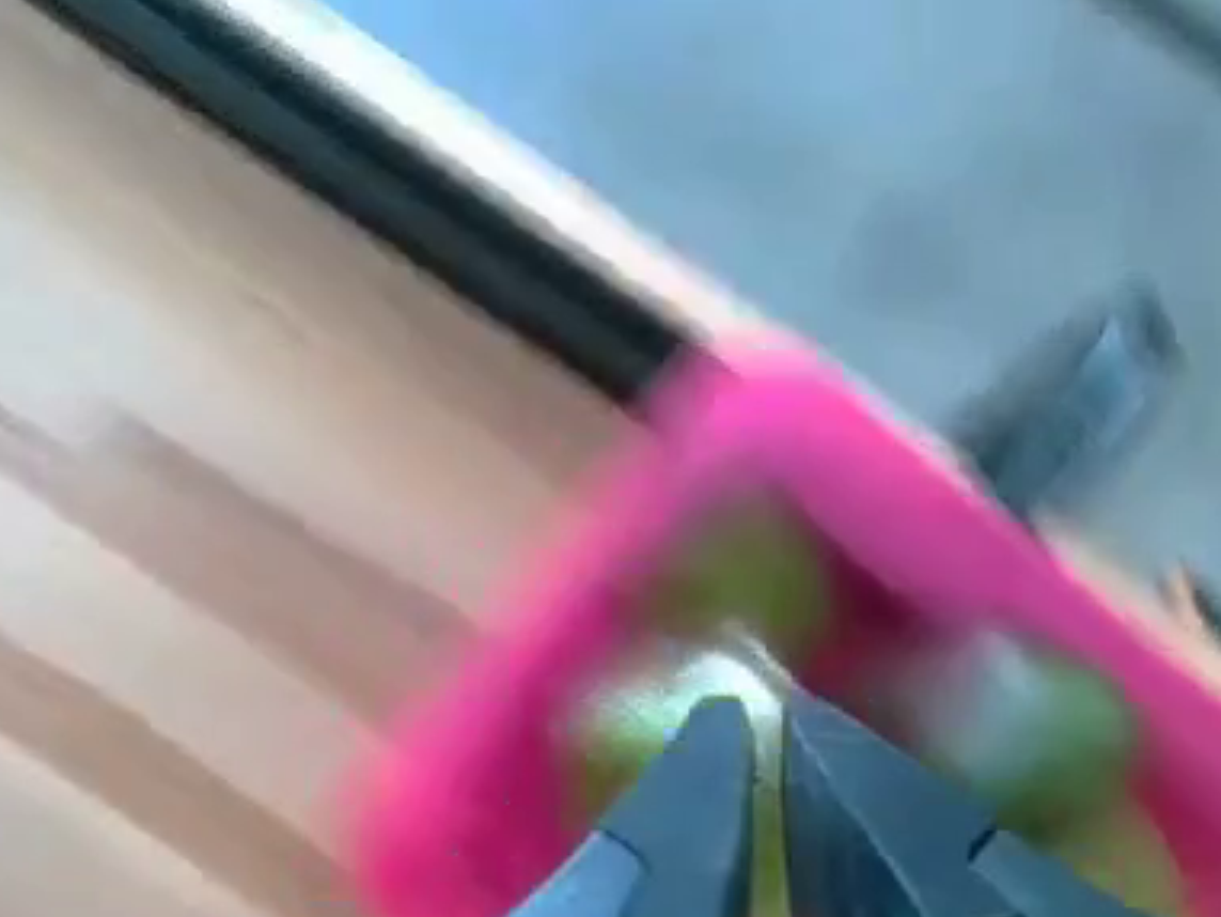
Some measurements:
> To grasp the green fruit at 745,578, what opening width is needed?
Somewhere near 2.6 centimetres.
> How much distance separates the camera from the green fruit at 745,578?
Estimated at 20.7 centimetres.
